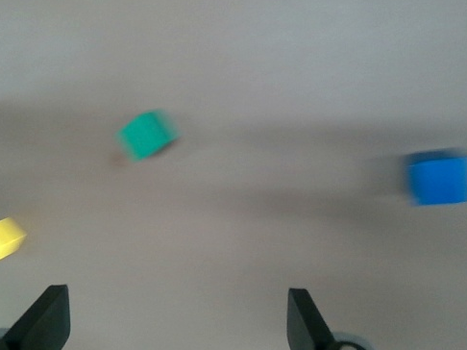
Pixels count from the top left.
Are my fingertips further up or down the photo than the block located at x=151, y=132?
down
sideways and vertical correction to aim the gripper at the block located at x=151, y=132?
left: 2.3in, up: 2.3in
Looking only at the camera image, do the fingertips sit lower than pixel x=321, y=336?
no
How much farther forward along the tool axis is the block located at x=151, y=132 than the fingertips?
13.3in
